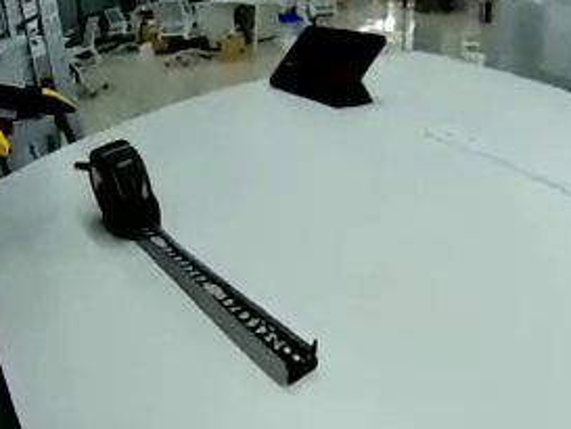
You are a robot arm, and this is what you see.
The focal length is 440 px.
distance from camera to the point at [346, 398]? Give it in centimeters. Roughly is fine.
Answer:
25 cm
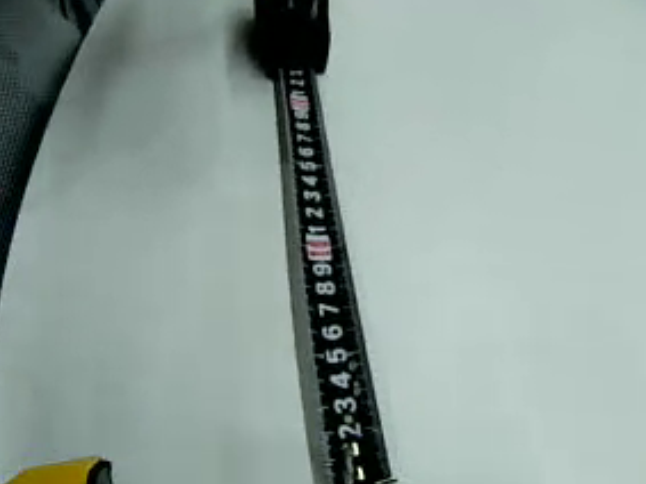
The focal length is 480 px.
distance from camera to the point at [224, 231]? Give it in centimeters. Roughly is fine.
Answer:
23 cm
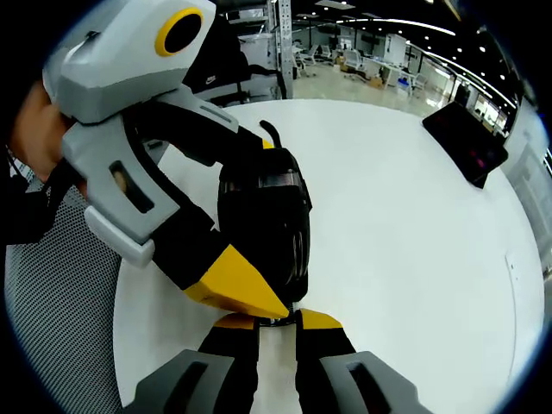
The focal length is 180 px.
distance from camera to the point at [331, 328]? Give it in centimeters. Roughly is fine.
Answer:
8 cm
